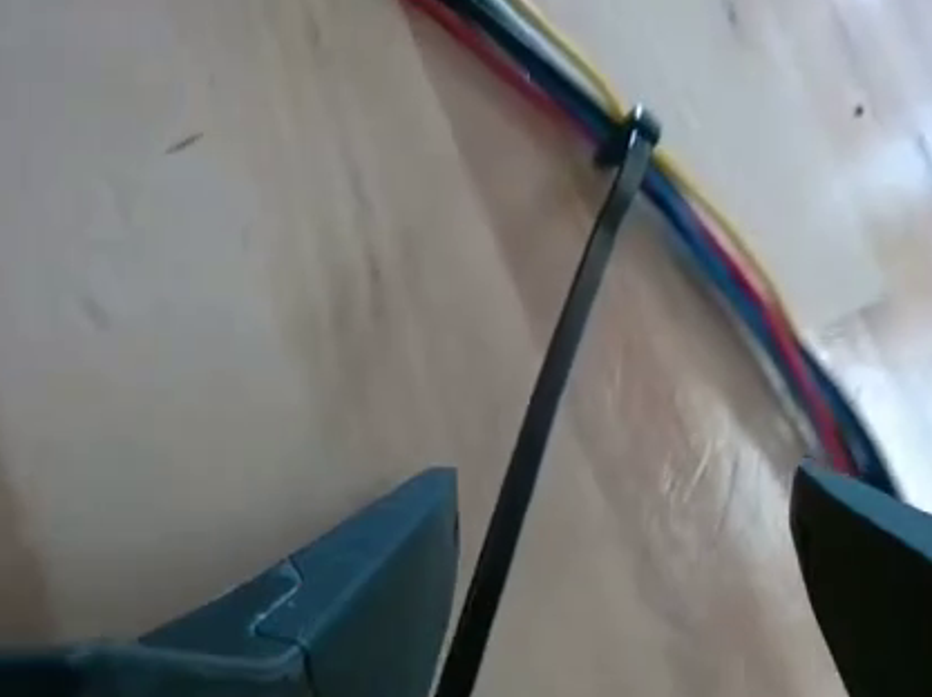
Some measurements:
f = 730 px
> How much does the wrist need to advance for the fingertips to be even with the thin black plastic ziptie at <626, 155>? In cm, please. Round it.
6 cm
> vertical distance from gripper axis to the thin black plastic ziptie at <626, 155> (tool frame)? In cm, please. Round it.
up 5 cm
